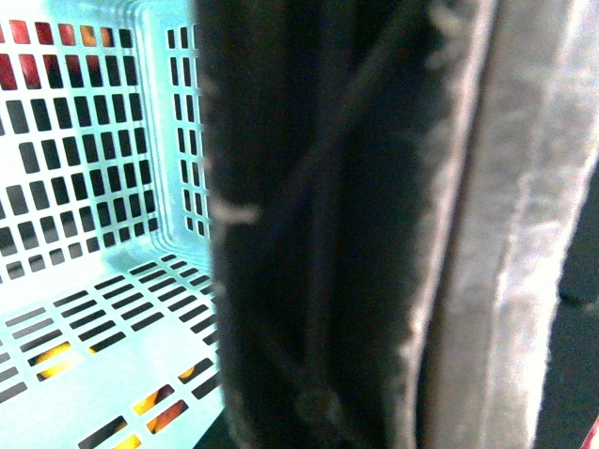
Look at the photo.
> The spot at pixel [84, 216] and the spot at pixel [20, 275]: distance (mm)? Number only.
63
> Now find how far the spot at pixel [121, 234] is from the spot at pixel [33, 25]. In mm, please. Number only.
169
> Give the depth of the spot at pixel [121, 234] relative to the camera. In mm, please. Number only.
340
> Which of the two, the spot at pixel [33, 25] or the spot at pixel [106, 107], is further from the camera?
spot at pixel [106, 107]
> How far back from the lens is the spot at pixel [77, 64] (mm)? Number only.
277
> Determine whether the spot at pixel [150, 329] is located at a distance greater than 200 mm from the camera. Return a boolean.
True
> Checking: how far is the spot at pixel [84, 216] from my camera right now (mm)? Number only.
310
